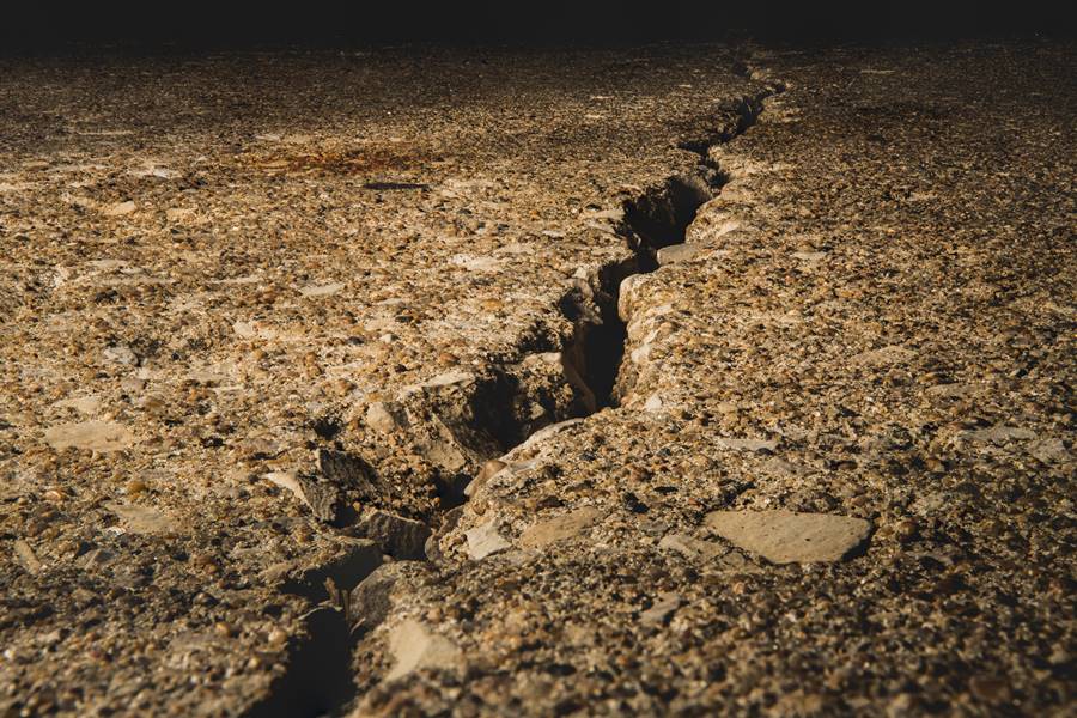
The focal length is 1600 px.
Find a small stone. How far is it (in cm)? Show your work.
Location: (790, 534)
Endpoints: (706, 524), (865, 539)
Span in pixels = √((865 - 706)² + (539 - 524)²) = 160 px
Actual span ≈ 3.0 cm
Distance from the camera = focal length · actual span / span in pixels = 1600 · 3.0 / 160 = 30.0 cm
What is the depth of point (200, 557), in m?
0.304
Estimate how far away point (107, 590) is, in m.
0.293
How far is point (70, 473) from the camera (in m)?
0.332
